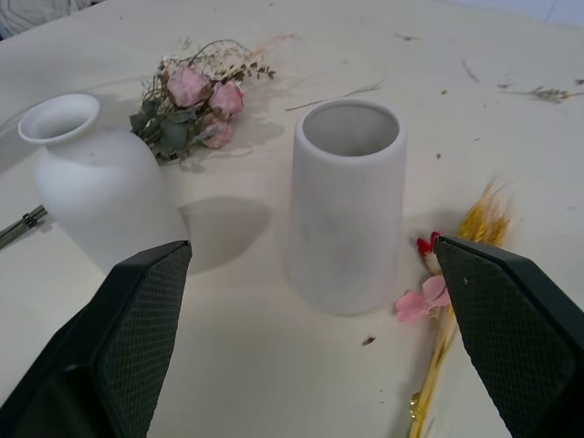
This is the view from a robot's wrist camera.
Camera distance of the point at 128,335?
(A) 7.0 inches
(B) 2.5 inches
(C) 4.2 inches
(B) 2.5 inches
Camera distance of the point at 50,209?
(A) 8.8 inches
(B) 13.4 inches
(A) 8.8 inches
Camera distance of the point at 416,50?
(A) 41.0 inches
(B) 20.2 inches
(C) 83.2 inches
(B) 20.2 inches
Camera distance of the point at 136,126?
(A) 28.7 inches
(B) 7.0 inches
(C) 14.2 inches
(C) 14.2 inches
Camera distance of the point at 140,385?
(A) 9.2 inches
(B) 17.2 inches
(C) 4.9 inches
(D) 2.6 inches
(D) 2.6 inches
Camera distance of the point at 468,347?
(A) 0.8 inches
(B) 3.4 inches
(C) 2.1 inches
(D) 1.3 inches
(B) 3.4 inches
